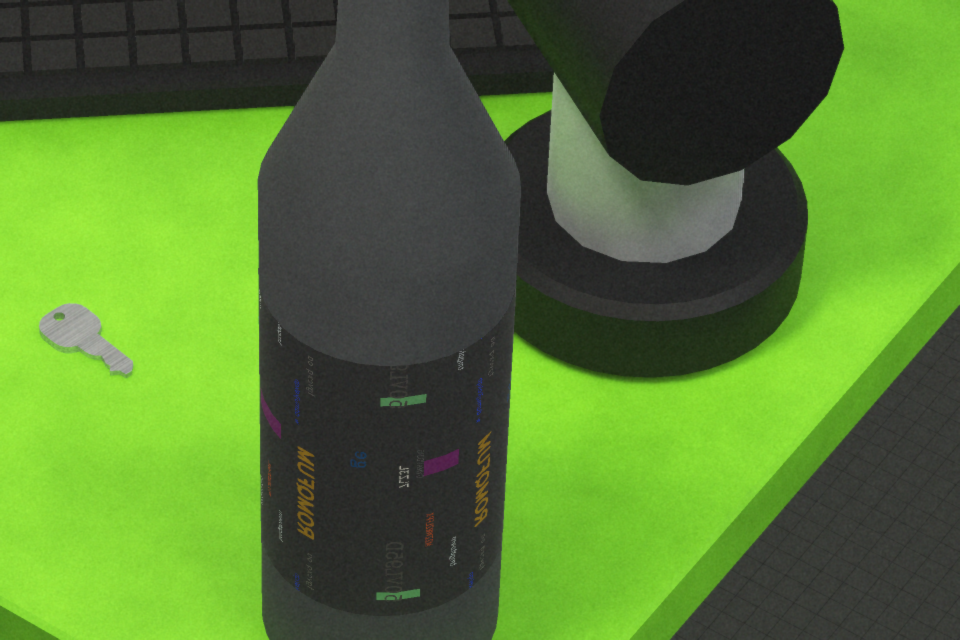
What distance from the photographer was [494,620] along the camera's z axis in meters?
1.27

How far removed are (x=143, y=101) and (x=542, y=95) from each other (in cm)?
14.5

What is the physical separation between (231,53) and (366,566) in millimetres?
294

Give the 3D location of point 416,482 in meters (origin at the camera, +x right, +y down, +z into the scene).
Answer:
(-0.019, 0.048, 1.190)

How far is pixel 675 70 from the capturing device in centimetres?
126.8

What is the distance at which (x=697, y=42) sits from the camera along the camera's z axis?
1.26 metres

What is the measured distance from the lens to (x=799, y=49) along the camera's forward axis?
128.5 centimetres

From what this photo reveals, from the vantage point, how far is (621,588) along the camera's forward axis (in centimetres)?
129.5

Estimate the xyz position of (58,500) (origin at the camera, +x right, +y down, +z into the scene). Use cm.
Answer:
(-13.8, 5.9, 131.4)

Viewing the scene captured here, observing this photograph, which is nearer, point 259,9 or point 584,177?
point 584,177

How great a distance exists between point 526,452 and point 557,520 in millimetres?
32

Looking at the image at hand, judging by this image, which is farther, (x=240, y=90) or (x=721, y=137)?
(x=240, y=90)

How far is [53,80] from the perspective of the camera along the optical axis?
4.720 feet

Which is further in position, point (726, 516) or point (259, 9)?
point (259, 9)

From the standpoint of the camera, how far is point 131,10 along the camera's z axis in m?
1.47

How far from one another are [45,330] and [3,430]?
0.150ft

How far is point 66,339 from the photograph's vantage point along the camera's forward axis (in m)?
1.36

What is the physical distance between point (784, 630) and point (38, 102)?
1.09m

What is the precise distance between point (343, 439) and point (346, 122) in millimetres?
110

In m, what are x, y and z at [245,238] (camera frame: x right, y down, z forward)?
(-0.082, -0.029, 1.404)

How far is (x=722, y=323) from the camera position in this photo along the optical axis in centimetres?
134.7
